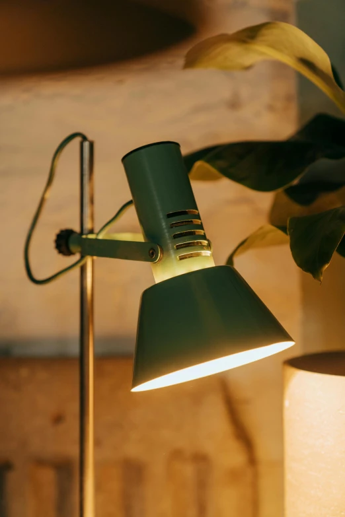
**teleop here, will the cylindrical lamp housing located at (167, 209) fit between the pads at 2 cm open? Reply YES or NO.**
NO

**How long is the cylindrical lamp housing located at (167, 209) please? (Unit: cm) Number only.**
11.9

**Please tell me how long the green lamp located at (190, 284) is. (Unit: cm) Number only.**
20.2

**Determine whether the potted plant or the cylindrical lamp housing located at (167, 209) is closer to the camera.**
cylindrical lamp housing

**What's the distance from my viewpoint to the green lamp located at (190, 284)? (Unit: cm) Number only.**
62.9

